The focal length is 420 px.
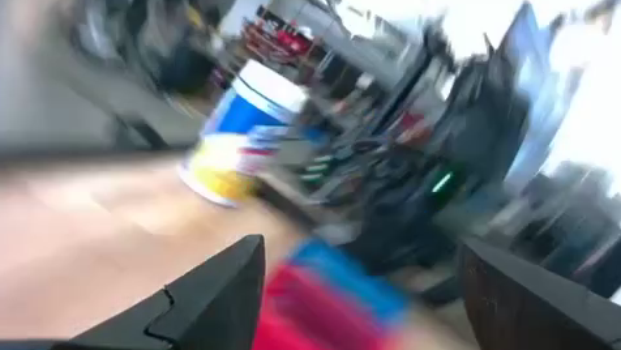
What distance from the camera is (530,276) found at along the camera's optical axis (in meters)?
0.080

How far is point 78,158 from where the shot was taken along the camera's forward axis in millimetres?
521

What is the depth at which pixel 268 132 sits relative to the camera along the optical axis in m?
0.598

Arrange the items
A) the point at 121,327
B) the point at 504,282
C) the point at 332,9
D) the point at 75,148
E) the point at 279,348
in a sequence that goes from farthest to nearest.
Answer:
1. the point at 332,9
2. the point at 75,148
3. the point at 279,348
4. the point at 504,282
5. the point at 121,327

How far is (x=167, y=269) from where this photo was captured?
0.422 m

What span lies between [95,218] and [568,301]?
452mm

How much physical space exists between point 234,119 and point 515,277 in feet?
1.774

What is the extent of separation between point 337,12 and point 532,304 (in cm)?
362.9

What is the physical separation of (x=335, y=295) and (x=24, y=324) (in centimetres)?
29.9

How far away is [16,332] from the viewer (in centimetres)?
29.4

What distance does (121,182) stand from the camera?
521 mm

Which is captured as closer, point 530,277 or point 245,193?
point 530,277

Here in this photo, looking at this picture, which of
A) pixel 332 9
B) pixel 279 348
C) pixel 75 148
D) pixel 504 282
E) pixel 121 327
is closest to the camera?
pixel 121 327

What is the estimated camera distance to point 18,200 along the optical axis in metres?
0.408

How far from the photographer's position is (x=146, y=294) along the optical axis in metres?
0.377

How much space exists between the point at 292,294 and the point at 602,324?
16.74 inches

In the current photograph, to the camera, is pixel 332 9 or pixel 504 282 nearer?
pixel 504 282

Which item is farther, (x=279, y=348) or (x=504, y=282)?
(x=279, y=348)

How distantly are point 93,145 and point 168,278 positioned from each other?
0.260m

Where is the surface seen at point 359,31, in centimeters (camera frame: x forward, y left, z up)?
(341.0, -39.8, 115.1)

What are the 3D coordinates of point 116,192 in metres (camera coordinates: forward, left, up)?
(0.496, 0.225, -0.021)

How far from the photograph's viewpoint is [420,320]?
64.8 cm

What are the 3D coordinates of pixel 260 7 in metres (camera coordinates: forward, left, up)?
(3.573, 0.419, 1.407)
